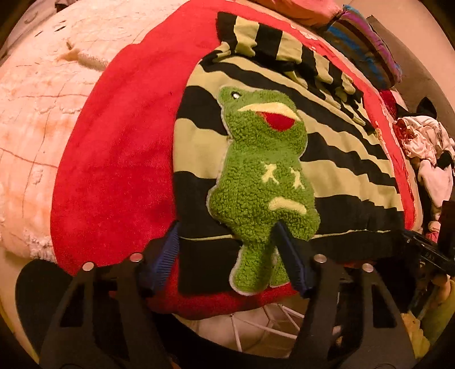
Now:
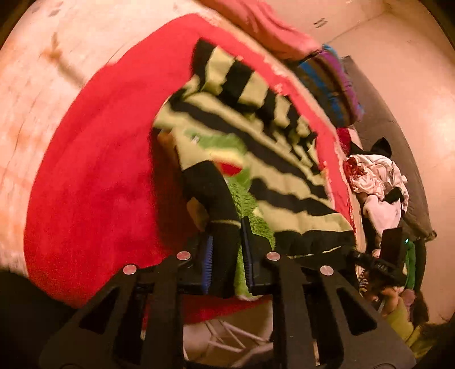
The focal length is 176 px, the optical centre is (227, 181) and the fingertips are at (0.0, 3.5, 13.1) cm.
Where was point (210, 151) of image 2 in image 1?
[256, 104]
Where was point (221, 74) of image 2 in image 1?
[251, 38]
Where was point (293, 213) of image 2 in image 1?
[355, 175]
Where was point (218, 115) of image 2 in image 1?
[257, 73]
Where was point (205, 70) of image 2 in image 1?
[233, 34]
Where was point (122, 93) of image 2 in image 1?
[148, 64]
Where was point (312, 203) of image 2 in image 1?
[371, 165]
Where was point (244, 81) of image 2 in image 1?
[277, 41]
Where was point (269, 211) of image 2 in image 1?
[332, 169]
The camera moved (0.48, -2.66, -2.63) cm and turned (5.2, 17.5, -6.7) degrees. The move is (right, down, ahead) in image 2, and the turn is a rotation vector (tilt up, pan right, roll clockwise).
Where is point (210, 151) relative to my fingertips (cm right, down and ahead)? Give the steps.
In image 1: (256, 104)
Lens distortion: too large to triangulate
Estimated depth ≈ 19.3 cm
Right of the camera = (x - centre x) * depth / focal length = (210 - 227) * 19.3 / 176 = -1.9 cm
Down from the camera = (y - centre y) * depth / focal length = (151 - 181) * 19.3 / 176 = -3.3 cm
Offset = (right, down, depth) - fingertips = (-1.9, -3.3, 19.3) - (0.0, 3.5, 13.1) = (-1.9, -6.8, 6.2) cm
Between the fingers? no
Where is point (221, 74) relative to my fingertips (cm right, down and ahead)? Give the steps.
In image 1: (251, 38)
Lens distortion: too large to triangulate
Estimated depth ≈ 26.8 cm
Right of the camera ≈ -0.9 cm
Down from the camera ≈ -18.7 cm
Offset = (right, down, depth) - fingertips = (-0.9, -18.7, 26.8) - (0.0, 3.5, 13.1) = (-0.9, -22.2, 13.7) cm
Between the fingers? no
